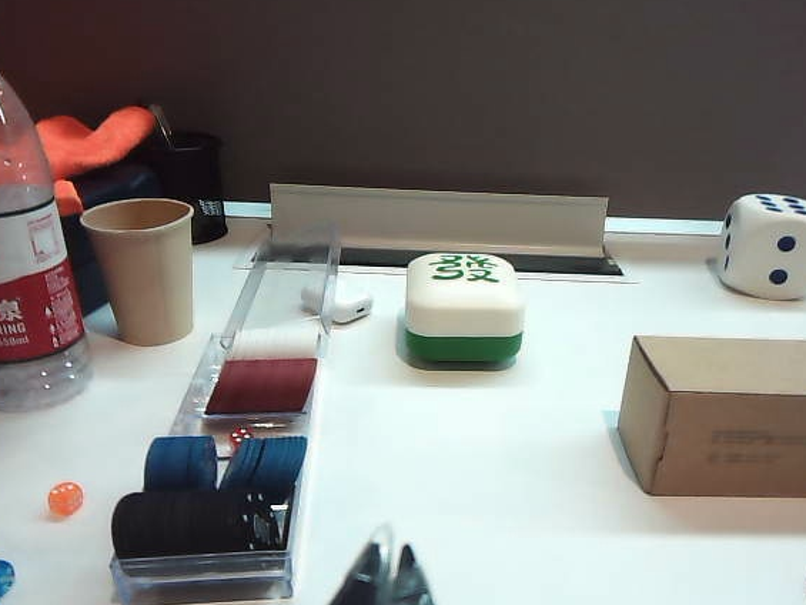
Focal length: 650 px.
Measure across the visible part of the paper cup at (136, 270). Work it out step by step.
Real span ≈ 11.0 cm
Edges: (136, 199), (136, 344)
Apparent span = 344 - 199 = 145 px
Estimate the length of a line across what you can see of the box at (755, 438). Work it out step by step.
Real span ≈ 9.0 cm
Edges: (755, 496), (757, 340)
Apparent span = sqrt((757 - 755)^2 + (496 - 340)^2) = 156 px
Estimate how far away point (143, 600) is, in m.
0.285
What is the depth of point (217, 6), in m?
0.652
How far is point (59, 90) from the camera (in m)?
0.688
